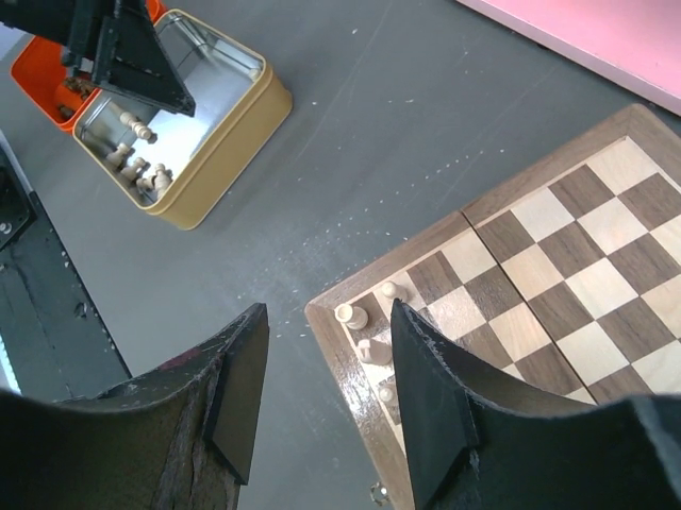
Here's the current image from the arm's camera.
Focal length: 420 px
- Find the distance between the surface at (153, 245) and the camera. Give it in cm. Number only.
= 44.2
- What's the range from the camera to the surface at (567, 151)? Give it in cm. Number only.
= 29.7
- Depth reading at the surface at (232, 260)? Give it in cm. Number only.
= 40.1
